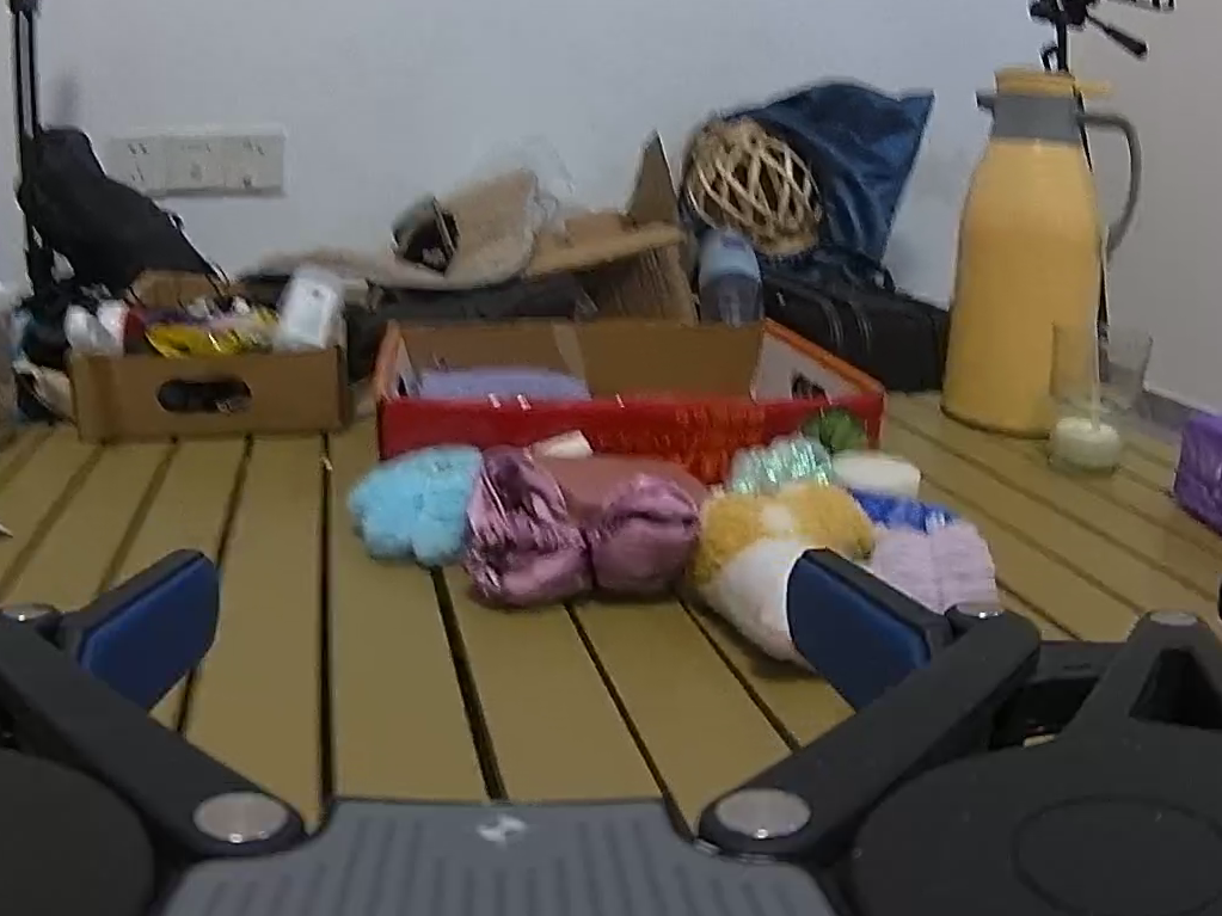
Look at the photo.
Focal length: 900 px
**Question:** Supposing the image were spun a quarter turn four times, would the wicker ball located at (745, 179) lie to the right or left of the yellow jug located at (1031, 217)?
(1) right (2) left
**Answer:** (2) left

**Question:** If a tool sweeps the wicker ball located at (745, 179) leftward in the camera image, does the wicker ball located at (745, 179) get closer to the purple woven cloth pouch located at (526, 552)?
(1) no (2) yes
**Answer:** (2) yes

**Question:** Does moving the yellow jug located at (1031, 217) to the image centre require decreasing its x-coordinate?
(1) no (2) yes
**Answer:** (2) yes

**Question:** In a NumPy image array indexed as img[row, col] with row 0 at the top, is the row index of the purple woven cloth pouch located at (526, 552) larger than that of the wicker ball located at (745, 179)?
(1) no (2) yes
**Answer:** (2) yes

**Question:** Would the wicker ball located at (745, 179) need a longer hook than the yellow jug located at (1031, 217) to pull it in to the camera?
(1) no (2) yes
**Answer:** (2) yes

